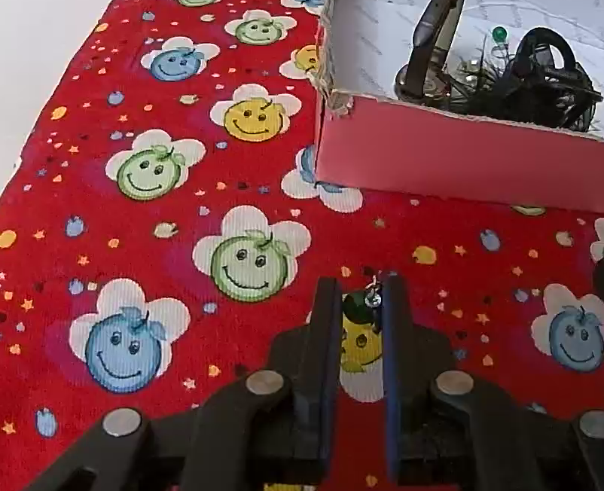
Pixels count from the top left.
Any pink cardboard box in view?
yes
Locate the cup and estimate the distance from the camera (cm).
No cup in view, so I can't say.
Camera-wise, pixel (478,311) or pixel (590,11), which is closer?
pixel (478,311)
